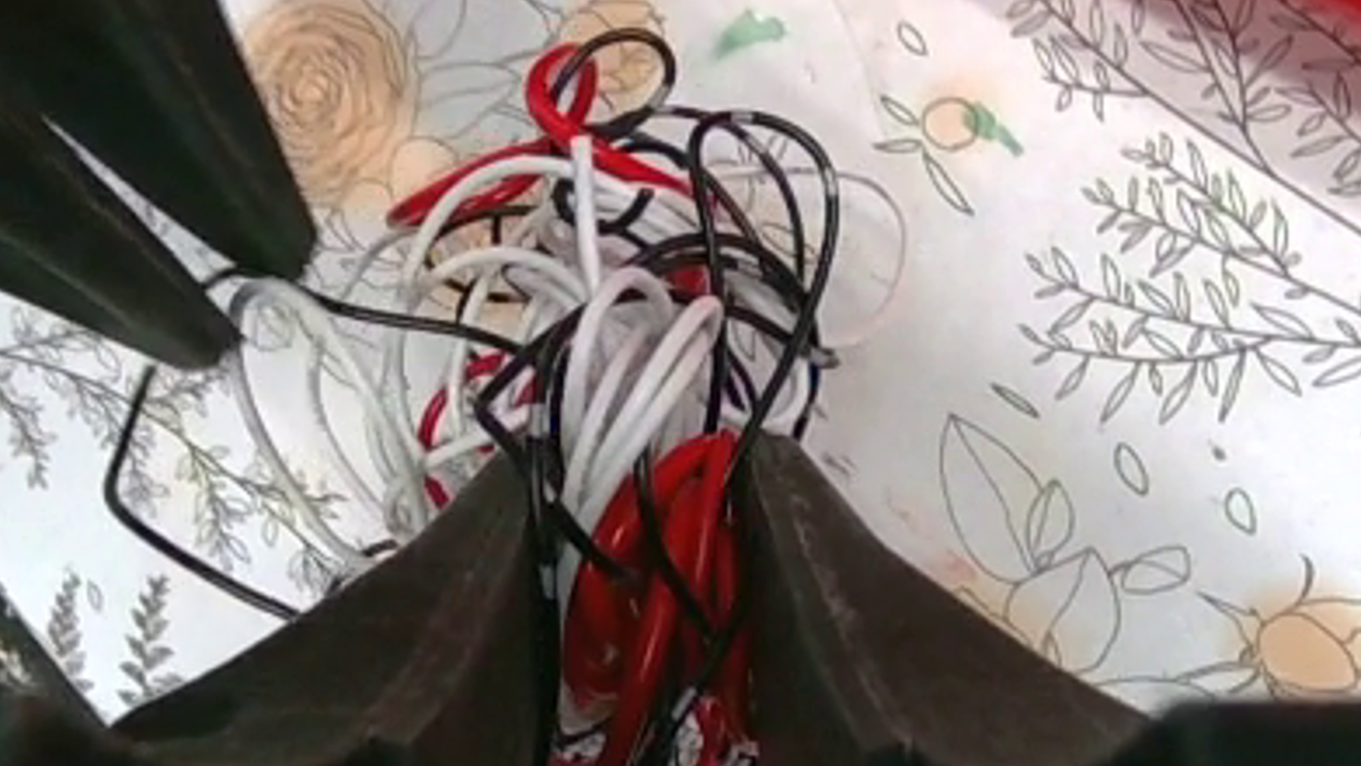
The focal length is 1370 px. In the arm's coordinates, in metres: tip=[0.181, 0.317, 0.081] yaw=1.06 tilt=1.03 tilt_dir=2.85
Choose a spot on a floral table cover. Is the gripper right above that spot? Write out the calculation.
Floral table cover: pixel (1293, 367)
Spot straight below the gripper: (650, 469)
Gap right in the image ≈ 0.070 m
Gap up in the image ≈ 0.014 m
Image right, in the arm's axes = (cos(yaw), sin(yaw)) = (cos(1.06), sin(1.06)) = (0.489, 0.872)
Image up, in the arm's axes = (-sin(yaw), cos(yaw)) = (-0.872, 0.489)
Move = gap right · image right + gap up · image up = 0.070 · (0.489, 0.872) + 0.014 · (-0.872, 0.489) = (0.022, 0.068) m
Target = tip + move = (0.181, 0.317) + (0.022, 0.068) = (0.203, 0.385) m
Length of the move = √(0.022² + 0.068²) = 0.071 m
Lined up (within 0.02 m)? 0.071 ≥ 0.02, so no
